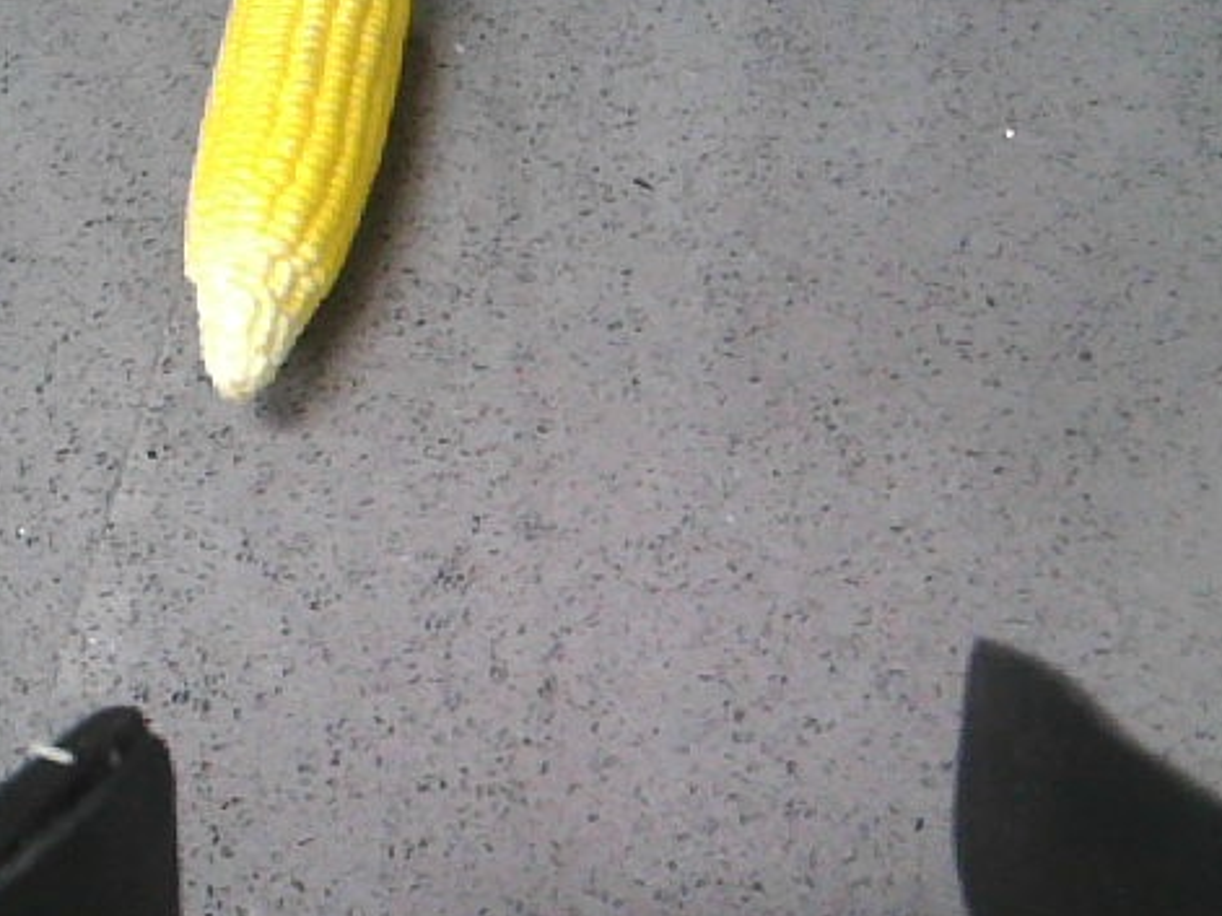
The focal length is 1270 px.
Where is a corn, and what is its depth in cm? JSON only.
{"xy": [307, 73], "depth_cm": 32.8}
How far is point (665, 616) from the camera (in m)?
0.287
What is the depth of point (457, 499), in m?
0.306
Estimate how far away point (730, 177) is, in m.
0.361
